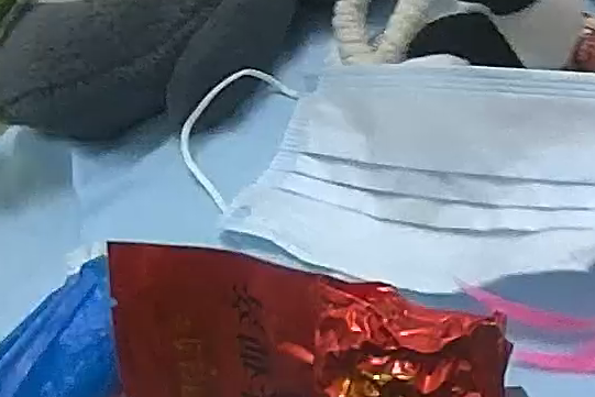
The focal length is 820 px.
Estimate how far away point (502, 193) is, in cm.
31.0
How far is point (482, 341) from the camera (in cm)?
13.7
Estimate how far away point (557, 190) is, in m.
0.298
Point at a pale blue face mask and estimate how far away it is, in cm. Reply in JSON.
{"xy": [415, 178], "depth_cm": 32.8}
